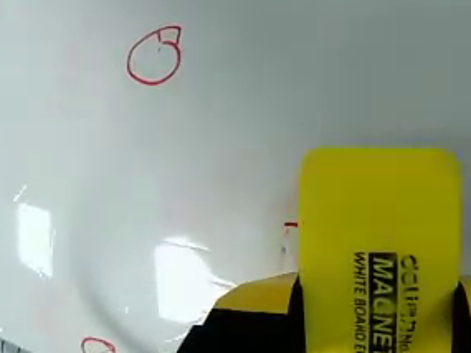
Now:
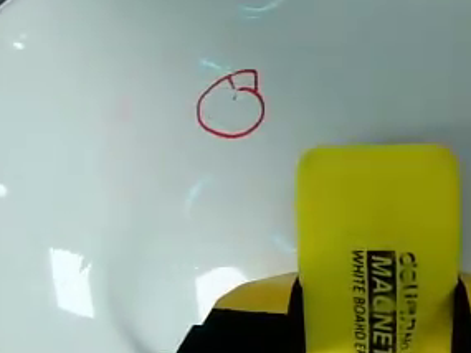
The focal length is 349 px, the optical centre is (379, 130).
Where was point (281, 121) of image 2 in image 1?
[228, 83]
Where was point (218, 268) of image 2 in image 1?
[151, 214]
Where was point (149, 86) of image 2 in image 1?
[121, 36]
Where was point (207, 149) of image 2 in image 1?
[159, 100]
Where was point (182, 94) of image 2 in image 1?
[148, 47]
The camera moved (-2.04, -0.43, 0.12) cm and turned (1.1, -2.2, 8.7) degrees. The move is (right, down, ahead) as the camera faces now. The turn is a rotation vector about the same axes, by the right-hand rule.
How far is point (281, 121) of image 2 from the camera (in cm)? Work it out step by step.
In image 1: (228, 83)
Lens distortion: too large to triangulate
Estimated depth ≈ 13.6 cm
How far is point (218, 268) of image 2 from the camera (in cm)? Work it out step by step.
In image 1: (151, 214)
Lens distortion: too large to triangulate
Estimated depth ≈ 12.6 cm
